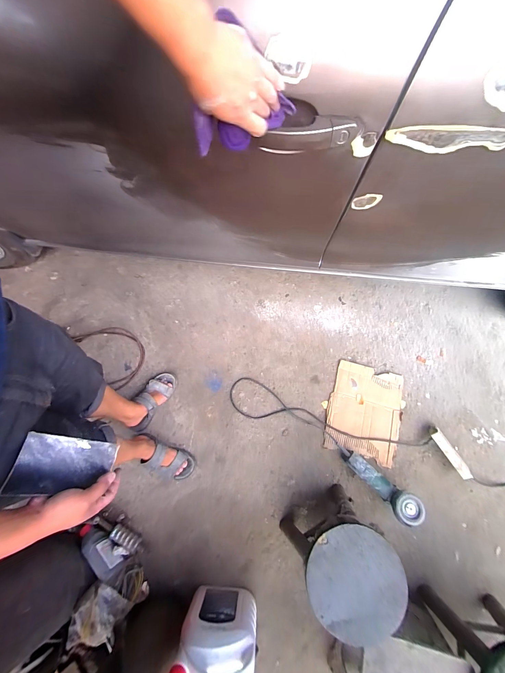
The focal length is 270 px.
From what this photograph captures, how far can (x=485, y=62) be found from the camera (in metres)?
0.348

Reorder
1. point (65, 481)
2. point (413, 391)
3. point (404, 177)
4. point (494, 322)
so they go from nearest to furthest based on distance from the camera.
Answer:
point (65, 481) < point (404, 177) < point (413, 391) < point (494, 322)

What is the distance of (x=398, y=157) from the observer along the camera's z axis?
0.461 metres

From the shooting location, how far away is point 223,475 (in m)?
1.016

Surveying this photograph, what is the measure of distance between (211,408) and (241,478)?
0.285m

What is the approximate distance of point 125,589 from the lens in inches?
34.40

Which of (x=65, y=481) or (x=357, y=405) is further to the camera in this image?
(x=357, y=405)

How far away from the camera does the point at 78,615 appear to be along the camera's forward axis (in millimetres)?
816

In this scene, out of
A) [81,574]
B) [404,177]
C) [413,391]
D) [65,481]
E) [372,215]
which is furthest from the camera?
[413,391]

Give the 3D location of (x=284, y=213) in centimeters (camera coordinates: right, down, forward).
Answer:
(10.3, -39.9, 85.9)

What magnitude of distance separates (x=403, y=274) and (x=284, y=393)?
2.027ft

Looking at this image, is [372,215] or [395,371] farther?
[395,371]

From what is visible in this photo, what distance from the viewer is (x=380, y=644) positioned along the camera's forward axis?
64.3cm

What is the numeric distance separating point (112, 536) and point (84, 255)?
1254mm

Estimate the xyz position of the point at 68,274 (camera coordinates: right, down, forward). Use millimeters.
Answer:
(-919, -313, 1325)

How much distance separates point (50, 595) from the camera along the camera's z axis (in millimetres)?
787

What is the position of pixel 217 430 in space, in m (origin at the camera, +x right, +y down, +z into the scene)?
(-0.138, 0.373, 1.052)

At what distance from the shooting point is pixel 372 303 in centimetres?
122.9

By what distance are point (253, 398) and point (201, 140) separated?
890 mm

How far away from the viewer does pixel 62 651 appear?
2.637ft

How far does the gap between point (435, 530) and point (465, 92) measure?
1214 millimetres

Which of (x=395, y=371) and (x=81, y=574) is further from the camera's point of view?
(x=395, y=371)

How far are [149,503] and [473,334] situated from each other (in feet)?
5.016
